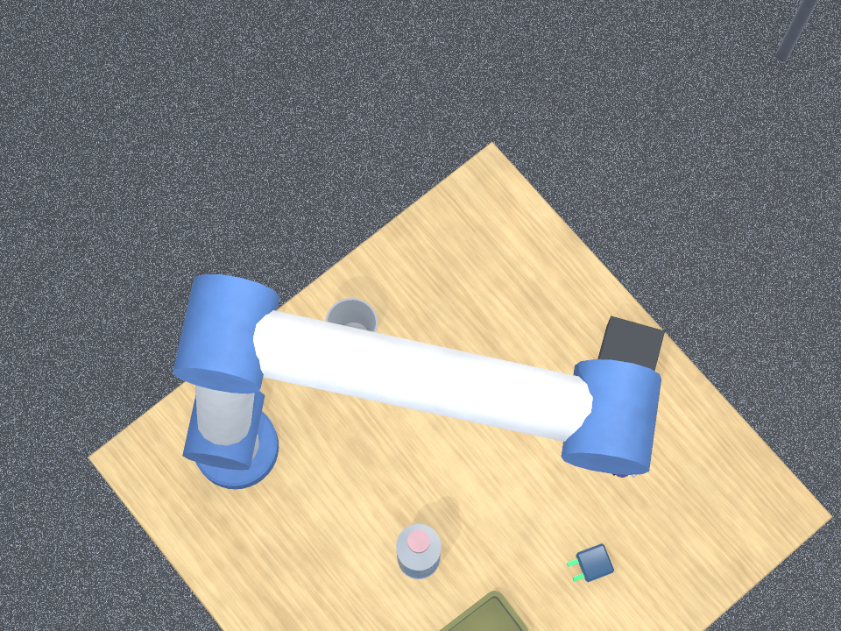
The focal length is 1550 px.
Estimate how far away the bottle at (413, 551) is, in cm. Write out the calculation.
True size: about 5.8 cm
Opposite edges: (397, 551), (440, 551)
Apparent size = 440 - 397 = 43 px
Distance = focal length * true size / apparent size = 1550 * 5.8 / 43 = 209.1 cm
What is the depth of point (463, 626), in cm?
219.0
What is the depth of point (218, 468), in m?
2.22
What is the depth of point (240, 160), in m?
3.23
